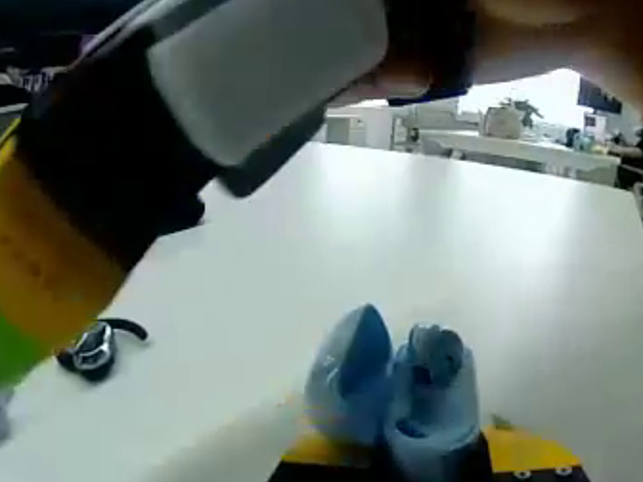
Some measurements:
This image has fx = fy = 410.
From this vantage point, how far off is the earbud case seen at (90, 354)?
15 centimeters
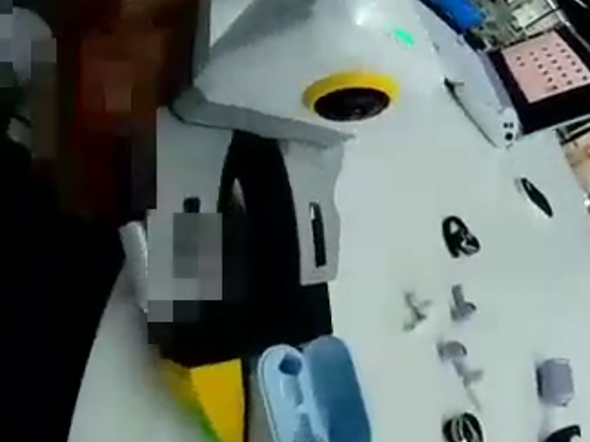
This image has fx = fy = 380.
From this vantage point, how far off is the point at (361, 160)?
29 centimeters
